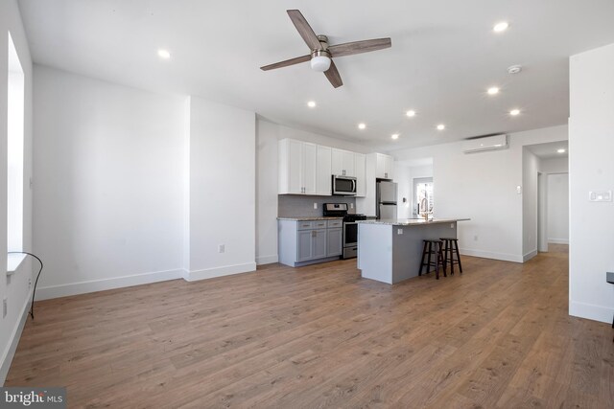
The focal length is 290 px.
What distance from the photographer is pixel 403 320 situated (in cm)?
279

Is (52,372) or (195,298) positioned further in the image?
(195,298)

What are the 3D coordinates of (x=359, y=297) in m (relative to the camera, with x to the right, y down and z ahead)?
(0.63, 1.13, 3.46)

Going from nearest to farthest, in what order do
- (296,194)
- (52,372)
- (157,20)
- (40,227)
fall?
(52,372), (157,20), (40,227), (296,194)

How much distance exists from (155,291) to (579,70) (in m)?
5.36

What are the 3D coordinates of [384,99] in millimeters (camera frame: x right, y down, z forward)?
(1125, -1538, 4156)

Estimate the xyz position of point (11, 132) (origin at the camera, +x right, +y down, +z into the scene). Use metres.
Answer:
(-2.80, -0.68, 2.70)

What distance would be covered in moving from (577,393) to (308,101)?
13.2 ft

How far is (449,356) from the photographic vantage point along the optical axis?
6.95ft

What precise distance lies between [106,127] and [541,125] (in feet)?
23.5

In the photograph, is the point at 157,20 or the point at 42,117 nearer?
the point at 157,20

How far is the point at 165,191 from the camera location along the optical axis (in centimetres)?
417

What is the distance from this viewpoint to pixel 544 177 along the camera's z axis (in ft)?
24.5

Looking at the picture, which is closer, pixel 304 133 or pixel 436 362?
pixel 436 362

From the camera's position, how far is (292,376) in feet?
6.14

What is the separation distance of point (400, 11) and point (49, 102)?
3925 millimetres

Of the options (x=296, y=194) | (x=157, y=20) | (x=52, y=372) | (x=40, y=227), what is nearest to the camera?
(x=52, y=372)

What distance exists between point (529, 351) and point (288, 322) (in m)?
1.97

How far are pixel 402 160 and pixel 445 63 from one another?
16.0 ft

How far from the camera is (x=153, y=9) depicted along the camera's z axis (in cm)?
228

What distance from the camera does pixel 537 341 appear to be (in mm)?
2375

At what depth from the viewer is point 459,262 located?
15.8 ft

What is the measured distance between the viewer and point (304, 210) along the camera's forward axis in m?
6.02
